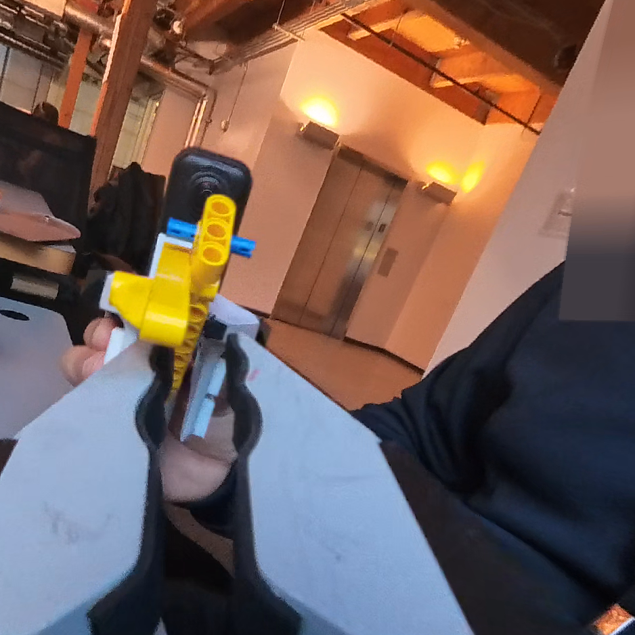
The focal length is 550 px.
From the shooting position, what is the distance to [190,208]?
30.5cm

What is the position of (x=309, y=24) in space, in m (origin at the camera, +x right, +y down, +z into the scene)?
(-0.190, -2.521, 5.278)

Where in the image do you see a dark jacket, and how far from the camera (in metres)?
[608,510], 0.288 metres

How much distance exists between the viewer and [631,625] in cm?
25.7

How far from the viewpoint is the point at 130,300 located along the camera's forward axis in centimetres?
10.3

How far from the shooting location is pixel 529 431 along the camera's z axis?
1.106 ft

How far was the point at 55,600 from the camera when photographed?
0.058m

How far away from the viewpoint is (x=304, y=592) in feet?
0.219

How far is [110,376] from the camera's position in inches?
4.07

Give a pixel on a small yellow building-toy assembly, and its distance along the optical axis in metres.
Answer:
(179, 279), 0.110 metres

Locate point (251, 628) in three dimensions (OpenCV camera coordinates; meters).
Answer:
(-0.010, 0.043, 0.070)

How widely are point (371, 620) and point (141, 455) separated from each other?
44mm

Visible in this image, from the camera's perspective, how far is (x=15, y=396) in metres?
0.379
